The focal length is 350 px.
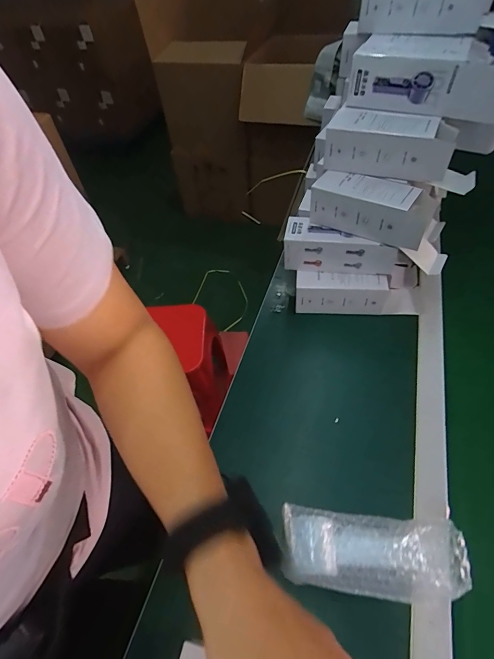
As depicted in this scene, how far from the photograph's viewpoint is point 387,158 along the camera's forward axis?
54.0 centimetres

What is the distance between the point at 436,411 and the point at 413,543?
316 millimetres

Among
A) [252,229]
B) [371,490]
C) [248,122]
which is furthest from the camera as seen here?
[252,229]

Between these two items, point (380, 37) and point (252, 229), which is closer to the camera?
point (380, 37)

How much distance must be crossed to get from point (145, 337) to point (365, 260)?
1.432 ft

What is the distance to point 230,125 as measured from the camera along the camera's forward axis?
1.661 metres

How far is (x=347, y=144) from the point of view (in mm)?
551

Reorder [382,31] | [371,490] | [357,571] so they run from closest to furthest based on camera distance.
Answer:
[357,571]
[382,31]
[371,490]

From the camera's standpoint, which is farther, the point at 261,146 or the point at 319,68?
the point at 261,146

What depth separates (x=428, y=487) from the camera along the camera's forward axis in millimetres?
649

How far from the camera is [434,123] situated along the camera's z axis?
0.552 metres

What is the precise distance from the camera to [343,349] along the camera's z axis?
70.4 cm

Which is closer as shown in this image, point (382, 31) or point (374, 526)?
point (374, 526)

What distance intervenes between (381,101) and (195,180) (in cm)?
160.4

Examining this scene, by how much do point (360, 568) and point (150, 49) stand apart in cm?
194.2

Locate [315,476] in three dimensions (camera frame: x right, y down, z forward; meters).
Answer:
(0.148, 0.318, 0.749)

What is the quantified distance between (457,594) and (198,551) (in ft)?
1.030

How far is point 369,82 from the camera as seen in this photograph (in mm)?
547

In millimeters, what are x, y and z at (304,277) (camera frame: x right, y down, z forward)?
(110, -99, 661)

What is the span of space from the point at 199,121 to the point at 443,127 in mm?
1523

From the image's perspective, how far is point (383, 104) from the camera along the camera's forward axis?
1.835 ft

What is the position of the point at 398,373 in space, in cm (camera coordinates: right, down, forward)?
(29.1, 8.3, 66.4)

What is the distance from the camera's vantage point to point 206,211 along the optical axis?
2.086 m
